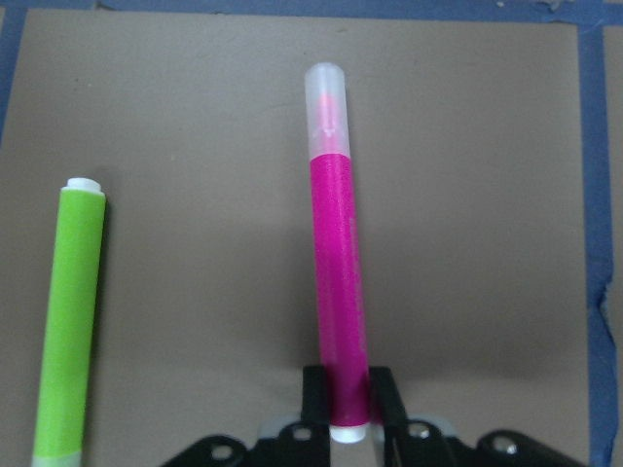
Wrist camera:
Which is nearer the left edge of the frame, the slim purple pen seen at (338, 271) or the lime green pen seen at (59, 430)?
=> the lime green pen
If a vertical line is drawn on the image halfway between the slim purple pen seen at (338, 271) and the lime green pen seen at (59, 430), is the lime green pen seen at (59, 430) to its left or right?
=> left
